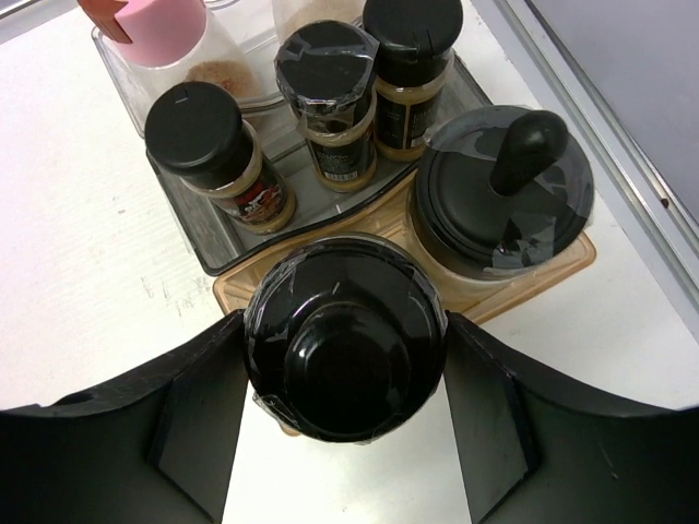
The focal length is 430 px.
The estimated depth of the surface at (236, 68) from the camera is 0.245 m.
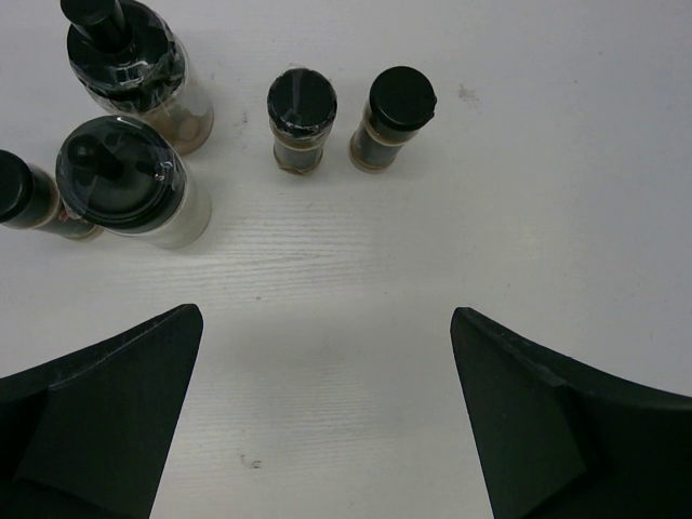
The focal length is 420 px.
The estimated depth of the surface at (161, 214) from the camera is 0.237 m.
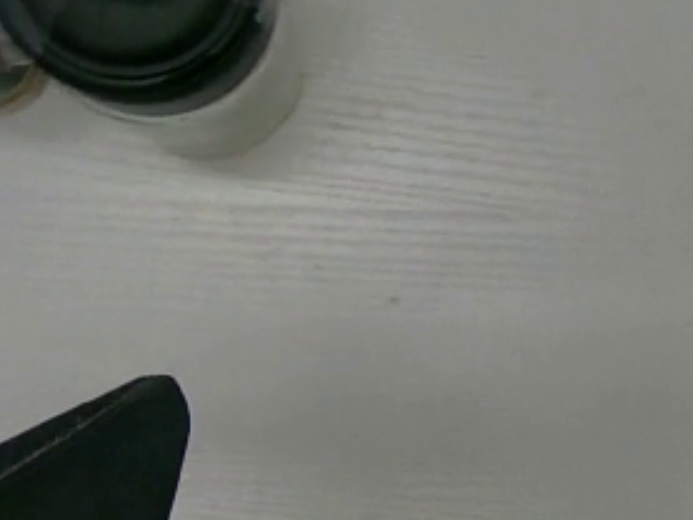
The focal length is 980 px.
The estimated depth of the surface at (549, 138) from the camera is 0.327 m.
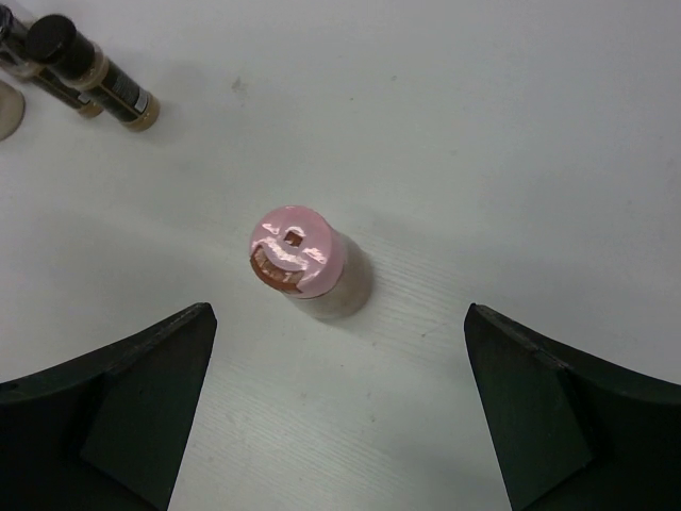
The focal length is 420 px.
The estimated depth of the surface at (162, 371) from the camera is 0.108 m.
